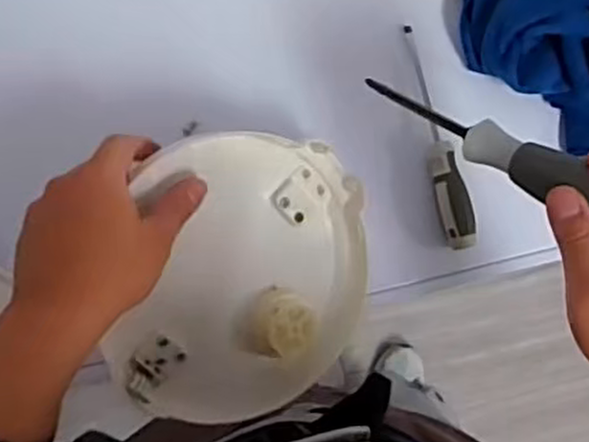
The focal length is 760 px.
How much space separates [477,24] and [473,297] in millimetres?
977

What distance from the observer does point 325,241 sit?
589 mm

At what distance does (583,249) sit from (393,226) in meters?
0.257

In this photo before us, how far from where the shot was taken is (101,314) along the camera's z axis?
0.445 metres

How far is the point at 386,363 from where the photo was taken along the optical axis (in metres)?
1.544

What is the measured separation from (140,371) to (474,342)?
1107 mm

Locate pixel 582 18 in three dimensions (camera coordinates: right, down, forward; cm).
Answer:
(22.9, -16.0, 58.7)

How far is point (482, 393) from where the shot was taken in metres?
1.529

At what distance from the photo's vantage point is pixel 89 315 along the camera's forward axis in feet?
1.444

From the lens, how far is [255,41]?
2.067ft

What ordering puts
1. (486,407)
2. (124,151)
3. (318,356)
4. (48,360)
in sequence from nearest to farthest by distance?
(48,360) < (124,151) < (318,356) < (486,407)

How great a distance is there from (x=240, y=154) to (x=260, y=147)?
15mm

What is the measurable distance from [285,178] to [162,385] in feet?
0.567

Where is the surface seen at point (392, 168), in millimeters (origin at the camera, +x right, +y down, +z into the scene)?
(81, -43, 623)

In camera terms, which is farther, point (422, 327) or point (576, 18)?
point (422, 327)

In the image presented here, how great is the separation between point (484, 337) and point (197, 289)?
1.080 metres

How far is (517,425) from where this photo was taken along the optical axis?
1.495 metres

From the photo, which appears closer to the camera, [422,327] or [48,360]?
[48,360]

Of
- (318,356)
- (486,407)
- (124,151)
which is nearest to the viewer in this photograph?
(124,151)

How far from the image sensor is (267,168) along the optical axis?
56.0 cm

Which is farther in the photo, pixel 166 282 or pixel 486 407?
pixel 486 407

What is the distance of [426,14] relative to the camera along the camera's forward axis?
63.6 centimetres

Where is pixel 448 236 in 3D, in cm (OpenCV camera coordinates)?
(12.5, 1.2, 60.3)
